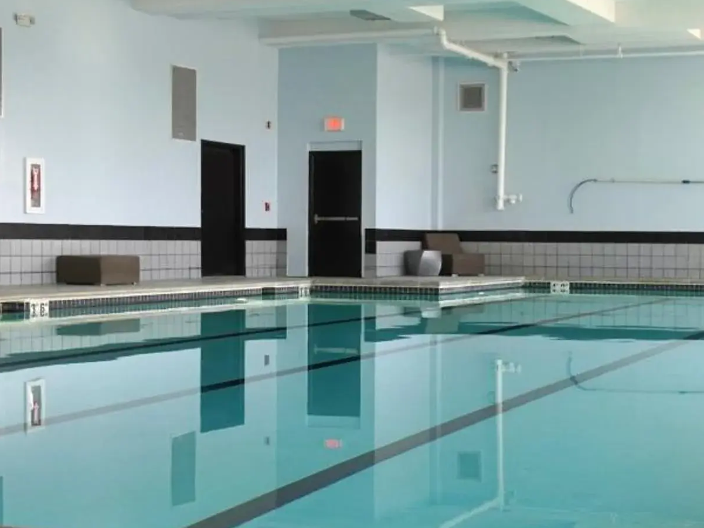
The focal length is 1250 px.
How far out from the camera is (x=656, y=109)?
1577cm

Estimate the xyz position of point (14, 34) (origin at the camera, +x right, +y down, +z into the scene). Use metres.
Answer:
(-3.09, -2.11, 11.67)

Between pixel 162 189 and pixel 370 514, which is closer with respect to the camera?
pixel 370 514

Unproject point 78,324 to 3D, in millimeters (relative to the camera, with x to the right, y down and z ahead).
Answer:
(-2095, 465, 9709)

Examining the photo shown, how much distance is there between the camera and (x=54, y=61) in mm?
12092

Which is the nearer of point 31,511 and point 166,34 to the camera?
point 31,511

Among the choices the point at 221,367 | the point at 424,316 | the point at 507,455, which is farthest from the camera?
the point at 424,316

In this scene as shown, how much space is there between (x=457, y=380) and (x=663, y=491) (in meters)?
2.65

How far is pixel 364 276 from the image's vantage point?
51.1 feet

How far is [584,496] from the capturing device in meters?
3.77

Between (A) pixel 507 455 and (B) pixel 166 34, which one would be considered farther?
(B) pixel 166 34

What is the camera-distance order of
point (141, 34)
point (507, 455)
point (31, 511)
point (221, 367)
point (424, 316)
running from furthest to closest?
1. point (141, 34)
2. point (424, 316)
3. point (221, 367)
4. point (507, 455)
5. point (31, 511)

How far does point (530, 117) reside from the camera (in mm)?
16475

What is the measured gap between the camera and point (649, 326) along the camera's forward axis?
997 centimetres

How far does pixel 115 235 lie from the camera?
13.0m

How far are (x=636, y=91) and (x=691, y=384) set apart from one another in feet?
33.0

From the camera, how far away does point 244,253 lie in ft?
50.8

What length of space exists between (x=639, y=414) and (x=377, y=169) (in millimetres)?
10396

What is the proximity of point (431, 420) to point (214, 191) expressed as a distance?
33.1 feet

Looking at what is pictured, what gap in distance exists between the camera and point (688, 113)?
15608 mm

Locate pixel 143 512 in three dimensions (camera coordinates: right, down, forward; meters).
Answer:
(-0.59, 0.70, 3.56)

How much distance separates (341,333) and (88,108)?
4709 mm

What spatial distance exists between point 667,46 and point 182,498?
12534mm
